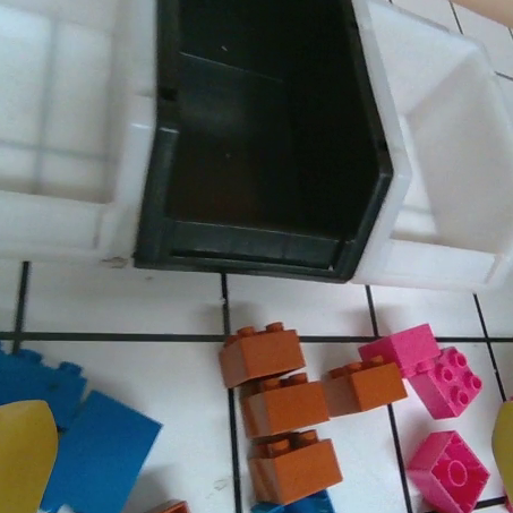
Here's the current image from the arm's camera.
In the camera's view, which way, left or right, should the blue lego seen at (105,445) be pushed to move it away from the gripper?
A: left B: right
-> A
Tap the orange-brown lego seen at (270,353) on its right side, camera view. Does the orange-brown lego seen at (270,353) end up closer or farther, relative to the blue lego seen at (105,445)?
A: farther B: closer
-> B
